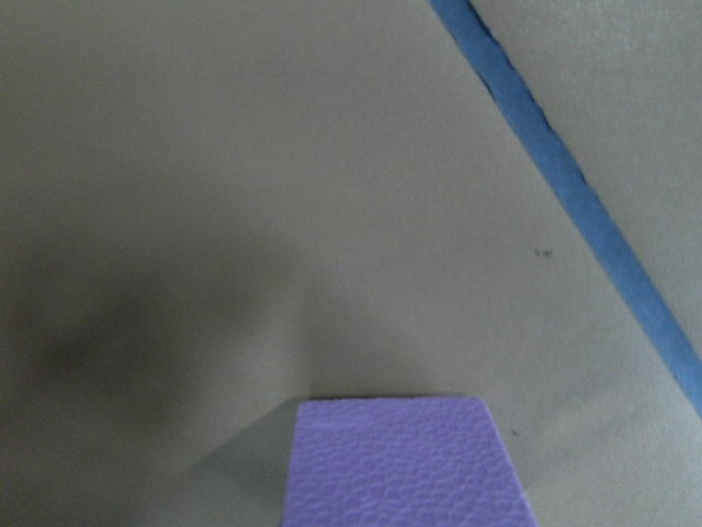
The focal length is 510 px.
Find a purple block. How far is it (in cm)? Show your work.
Pixel: (422, 461)
Opposite edges: (291, 462), (509, 462)
Apparent size = 509 - 291 = 218 px
Actual size ≈ 6.1 cm
Distance from the camera = focal length · actual size / apparent size = 510 · 6.1 / 218 = 14.3 cm
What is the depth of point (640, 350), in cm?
17.1
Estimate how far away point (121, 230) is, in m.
0.160
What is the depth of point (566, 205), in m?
0.158
